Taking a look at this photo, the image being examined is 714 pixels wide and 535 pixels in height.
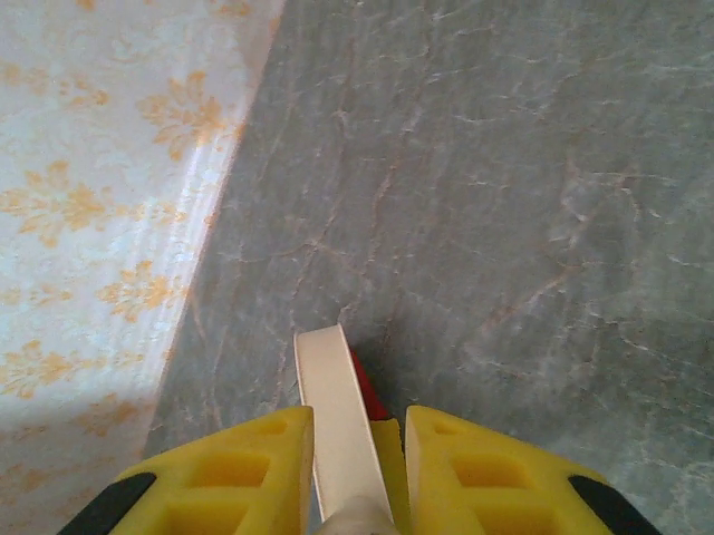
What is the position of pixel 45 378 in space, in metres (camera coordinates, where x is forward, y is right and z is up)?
(0.326, -0.239, -0.087)

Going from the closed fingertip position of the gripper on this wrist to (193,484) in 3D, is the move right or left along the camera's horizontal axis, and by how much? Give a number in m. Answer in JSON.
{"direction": "left", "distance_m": 0.026}

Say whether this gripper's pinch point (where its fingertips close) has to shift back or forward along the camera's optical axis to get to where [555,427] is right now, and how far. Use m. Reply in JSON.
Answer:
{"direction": "forward", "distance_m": 0.054}

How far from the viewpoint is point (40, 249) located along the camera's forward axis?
0.27 metres

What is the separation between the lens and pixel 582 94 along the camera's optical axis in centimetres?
14.1

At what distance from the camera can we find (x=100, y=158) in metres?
0.26

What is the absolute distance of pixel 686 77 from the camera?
4.79 inches

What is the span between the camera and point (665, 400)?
125mm

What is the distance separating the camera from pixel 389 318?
0.655 feet

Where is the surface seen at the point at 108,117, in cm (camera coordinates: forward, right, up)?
(24.5, -14.3, 8.3)

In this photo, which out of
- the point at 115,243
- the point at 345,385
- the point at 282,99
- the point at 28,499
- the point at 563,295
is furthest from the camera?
the point at 28,499

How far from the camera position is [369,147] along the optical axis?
20.8 cm

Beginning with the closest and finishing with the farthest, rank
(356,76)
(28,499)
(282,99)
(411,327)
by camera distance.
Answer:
(411,327) < (356,76) < (282,99) < (28,499)

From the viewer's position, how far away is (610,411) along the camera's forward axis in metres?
0.14

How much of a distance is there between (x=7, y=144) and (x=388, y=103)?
0.20 meters

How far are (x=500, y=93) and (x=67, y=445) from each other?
1.456 feet

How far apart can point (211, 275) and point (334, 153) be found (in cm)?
15.2

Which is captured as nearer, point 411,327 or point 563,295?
point 563,295

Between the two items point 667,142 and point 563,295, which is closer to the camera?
point 667,142

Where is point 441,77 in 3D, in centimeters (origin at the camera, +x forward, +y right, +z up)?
(18.0, 3.3, 7.7)

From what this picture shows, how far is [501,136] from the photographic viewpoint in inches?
6.34

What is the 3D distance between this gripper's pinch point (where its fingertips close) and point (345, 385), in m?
0.07

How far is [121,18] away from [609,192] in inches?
9.51

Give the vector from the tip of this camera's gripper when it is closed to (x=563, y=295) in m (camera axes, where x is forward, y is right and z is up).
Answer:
(0.052, 0.067, 0.024)

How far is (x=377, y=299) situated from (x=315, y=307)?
4.7 cm

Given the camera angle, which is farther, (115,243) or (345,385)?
(115,243)

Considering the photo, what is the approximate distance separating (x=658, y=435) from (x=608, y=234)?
0.06 meters
